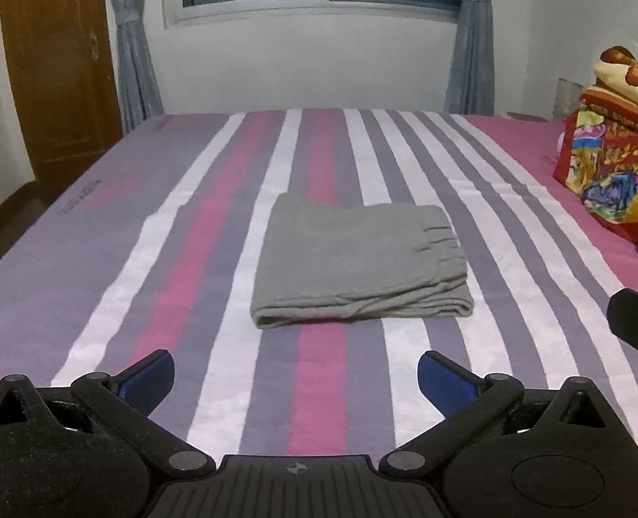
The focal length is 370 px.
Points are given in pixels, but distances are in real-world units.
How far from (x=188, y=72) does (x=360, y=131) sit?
47.84 inches

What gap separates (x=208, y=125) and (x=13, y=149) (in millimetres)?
1758

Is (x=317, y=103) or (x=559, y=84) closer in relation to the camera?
(x=559, y=84)

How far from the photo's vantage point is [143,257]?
582 mm

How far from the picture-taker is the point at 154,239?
624mm

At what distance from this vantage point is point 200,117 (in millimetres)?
1278

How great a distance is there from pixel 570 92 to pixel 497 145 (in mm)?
830

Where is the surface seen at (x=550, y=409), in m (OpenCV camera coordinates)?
(0.056, 0.036, 0.070)

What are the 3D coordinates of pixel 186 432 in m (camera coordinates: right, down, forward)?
(-0.137, 0.181, 0.333)

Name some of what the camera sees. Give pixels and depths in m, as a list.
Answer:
- grey pants (359, 262): 0.556 m
- striped bed (49, 269): 0.541 m

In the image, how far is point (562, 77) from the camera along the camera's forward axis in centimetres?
146.9

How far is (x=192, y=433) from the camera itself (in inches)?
13.13

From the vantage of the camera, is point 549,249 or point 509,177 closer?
point 549,249

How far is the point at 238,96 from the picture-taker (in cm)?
183.1

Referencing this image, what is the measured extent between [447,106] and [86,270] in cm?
200.5

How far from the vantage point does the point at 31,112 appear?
1594 millimetres

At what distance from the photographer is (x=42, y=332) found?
0.425 meters

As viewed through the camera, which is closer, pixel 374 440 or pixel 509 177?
pixel 374 440
